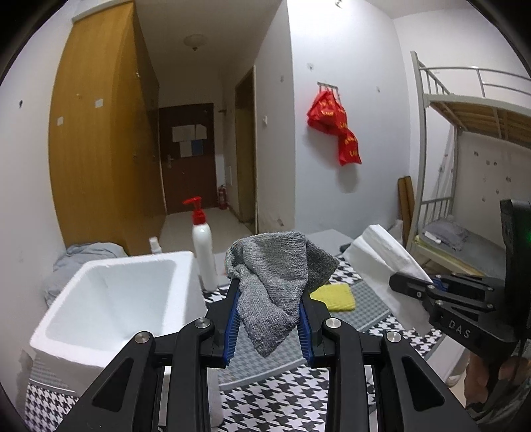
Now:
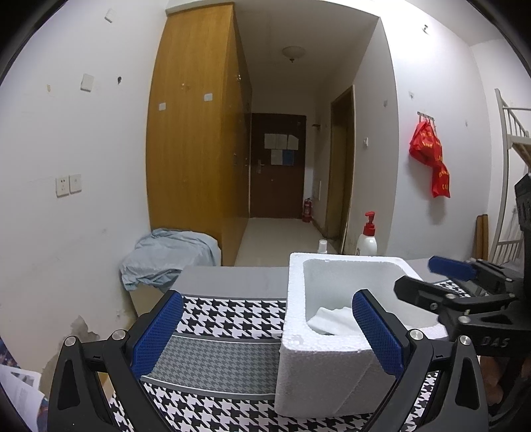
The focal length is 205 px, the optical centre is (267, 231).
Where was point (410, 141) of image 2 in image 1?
[307, 112]
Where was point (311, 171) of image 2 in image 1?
[221, 157]
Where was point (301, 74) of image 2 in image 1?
[206, 61]
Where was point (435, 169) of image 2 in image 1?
[340, 137]
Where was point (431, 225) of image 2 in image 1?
[343, 194]
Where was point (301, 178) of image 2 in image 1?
[212, 167]
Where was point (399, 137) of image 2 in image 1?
[294, 110]
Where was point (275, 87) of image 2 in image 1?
[182, 78]
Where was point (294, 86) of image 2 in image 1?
[200, 75]
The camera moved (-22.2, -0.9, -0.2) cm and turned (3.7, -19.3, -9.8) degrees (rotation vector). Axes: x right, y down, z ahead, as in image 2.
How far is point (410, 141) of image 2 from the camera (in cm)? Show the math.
Match in image 1: (307, 112)
Lens distortion: too large to triangulate
Depth by eye ≈ 113.0 cm
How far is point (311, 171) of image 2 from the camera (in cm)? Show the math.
Match in image 1: (221, 157)
Lens distortion: small
Corrected for the turn = (221, 157) rotated by (-3.7, 19.3, 9.8) degrees = (303, 172)
Disparity in x = 303 - 311 = -8 px, too small to triangulate
Depth by eye ≈ 373.5 cm
